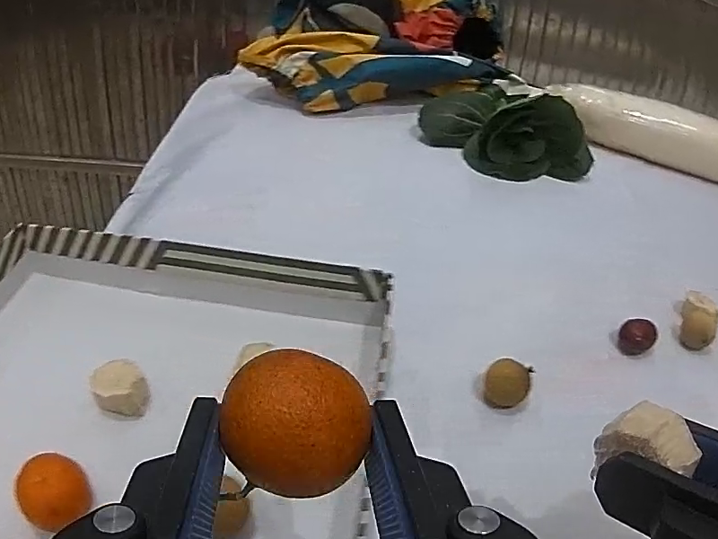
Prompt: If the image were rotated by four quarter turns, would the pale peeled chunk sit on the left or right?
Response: Left.

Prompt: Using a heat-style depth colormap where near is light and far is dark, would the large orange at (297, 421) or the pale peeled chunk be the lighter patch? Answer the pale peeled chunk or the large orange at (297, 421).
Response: The large orange.

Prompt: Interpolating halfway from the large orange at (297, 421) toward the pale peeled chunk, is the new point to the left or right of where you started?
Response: Left.

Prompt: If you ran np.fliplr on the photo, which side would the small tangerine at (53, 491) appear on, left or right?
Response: Right.

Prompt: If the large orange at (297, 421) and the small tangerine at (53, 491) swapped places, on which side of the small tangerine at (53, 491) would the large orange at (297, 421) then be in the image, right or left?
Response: Left.

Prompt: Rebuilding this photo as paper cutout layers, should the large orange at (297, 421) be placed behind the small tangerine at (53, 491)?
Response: No.

